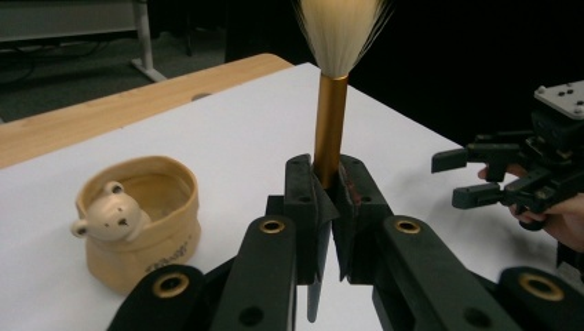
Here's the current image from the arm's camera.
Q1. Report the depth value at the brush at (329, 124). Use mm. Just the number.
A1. 92

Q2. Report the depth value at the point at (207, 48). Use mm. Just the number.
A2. 2132

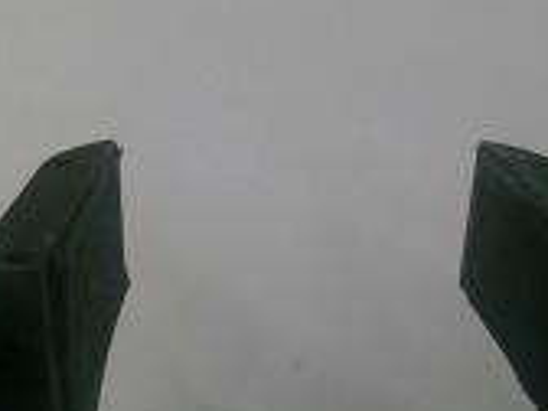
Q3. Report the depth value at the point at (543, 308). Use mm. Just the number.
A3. 87

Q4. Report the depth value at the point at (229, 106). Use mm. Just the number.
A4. 214

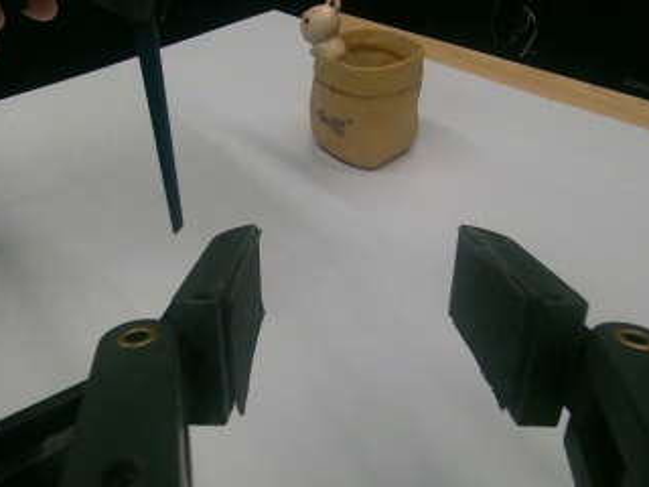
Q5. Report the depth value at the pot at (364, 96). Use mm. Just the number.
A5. 289

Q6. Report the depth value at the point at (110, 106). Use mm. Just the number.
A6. 421

